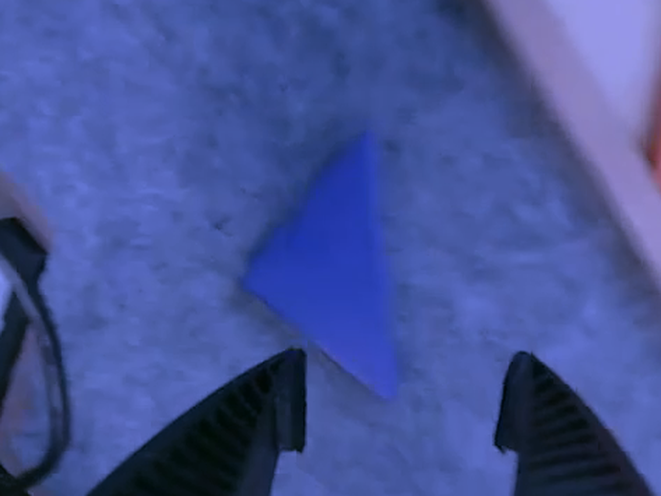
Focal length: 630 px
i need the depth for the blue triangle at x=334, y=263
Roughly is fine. 6 inches
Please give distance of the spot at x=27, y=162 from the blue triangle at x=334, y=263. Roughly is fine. 3 inches
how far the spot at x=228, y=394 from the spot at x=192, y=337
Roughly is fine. 2 inches
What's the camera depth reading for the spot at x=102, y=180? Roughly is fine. 6 inches
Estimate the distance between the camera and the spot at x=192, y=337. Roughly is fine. 6 inches
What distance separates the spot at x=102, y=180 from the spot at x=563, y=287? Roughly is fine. 4 inches
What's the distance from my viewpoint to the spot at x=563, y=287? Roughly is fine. 6 inches
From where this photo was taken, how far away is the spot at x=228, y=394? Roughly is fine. 4 inches
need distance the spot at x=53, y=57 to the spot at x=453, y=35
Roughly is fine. 4 inches
